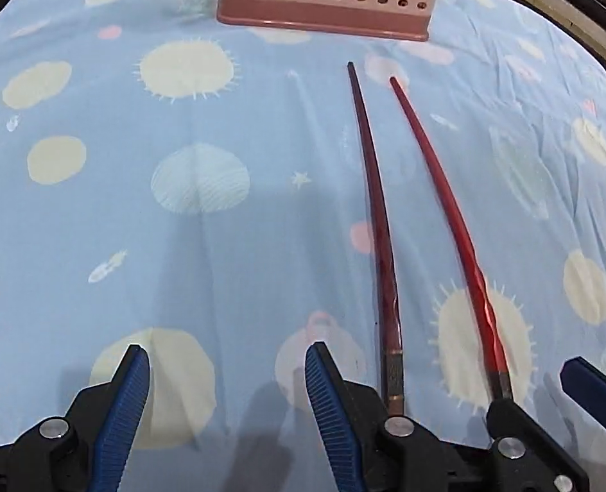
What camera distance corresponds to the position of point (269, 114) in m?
0.219

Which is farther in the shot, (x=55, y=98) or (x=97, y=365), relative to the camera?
(x=55, y=98)

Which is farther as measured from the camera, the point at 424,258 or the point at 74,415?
the point at 424,258

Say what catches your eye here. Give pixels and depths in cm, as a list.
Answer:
- dark red chopstick [375,217]: 18.9 cm
- bright red chopstick [463,242]: 18.8 cm
- blue patterned tablecloth [70,230]: 15.8 cm

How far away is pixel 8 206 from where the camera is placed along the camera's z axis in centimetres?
15.7

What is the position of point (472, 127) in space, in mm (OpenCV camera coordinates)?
(118, -79, 245)

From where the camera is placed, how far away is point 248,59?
0.246 meters

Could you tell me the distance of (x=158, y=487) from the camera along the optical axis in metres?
0.111

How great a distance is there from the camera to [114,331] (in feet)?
0.454

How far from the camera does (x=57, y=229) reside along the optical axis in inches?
6.16

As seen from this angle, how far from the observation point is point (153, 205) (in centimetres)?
17.4

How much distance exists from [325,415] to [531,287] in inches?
5.78

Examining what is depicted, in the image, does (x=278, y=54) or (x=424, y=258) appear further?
(x=278, y=54)

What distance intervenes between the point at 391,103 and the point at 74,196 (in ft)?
0.649

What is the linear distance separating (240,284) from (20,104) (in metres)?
0.192

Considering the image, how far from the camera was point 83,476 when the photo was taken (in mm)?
59

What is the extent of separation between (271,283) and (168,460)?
82 millimetres

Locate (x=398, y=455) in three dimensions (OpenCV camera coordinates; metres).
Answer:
(0.022, 0.043, 0.074)
